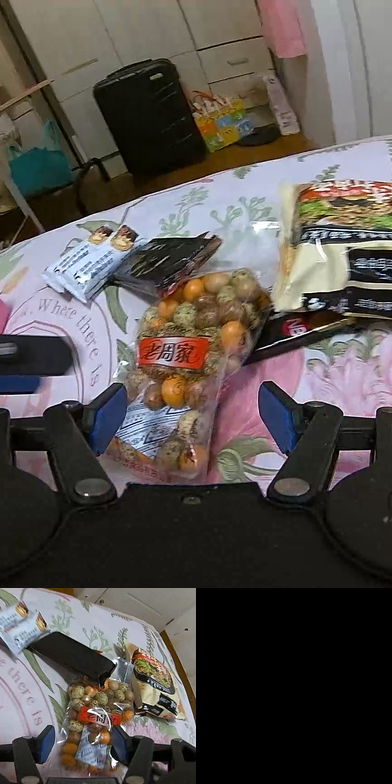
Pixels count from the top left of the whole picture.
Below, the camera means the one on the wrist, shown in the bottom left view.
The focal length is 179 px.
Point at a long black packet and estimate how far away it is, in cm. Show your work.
Location: (72, 656)
Edge pixels: (39, 639), (110, 675)
Size in pixels = sqrt((110 - 39)^2 + (675 - 639)^2) = 80 px
Actual size: about 11.8 cm
Depth = focal length * actual size / size in pixels = 179 * 11.8 / 80 = 26.4 cm
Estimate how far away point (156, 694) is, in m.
0.279
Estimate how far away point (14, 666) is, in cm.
22.9
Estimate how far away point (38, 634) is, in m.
0.256
